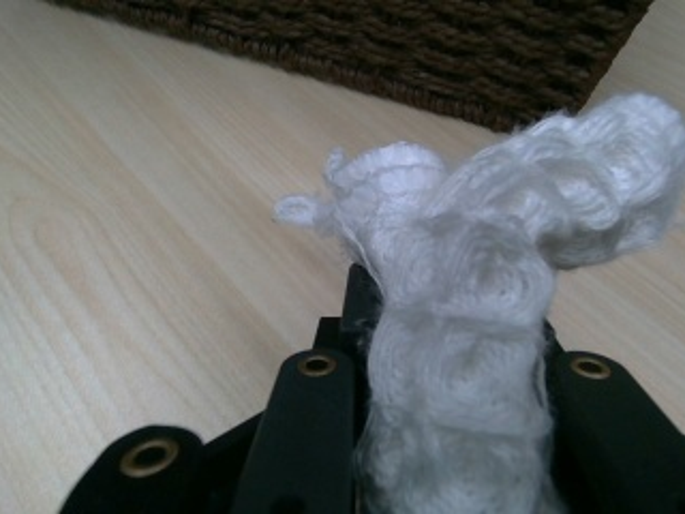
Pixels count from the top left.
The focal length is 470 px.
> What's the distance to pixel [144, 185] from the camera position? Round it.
Around 0.18 meters.
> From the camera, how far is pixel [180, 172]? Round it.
Around 0.18 meters.
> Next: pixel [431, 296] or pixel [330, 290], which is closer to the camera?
Pixel [431, 296].
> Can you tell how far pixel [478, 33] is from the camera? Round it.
Around 0.17 meters.
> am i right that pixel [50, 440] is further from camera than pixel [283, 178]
Nope.
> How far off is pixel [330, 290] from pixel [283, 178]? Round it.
Around 0.05 meters.
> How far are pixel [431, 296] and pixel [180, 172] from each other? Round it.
Around 0.14 meters.
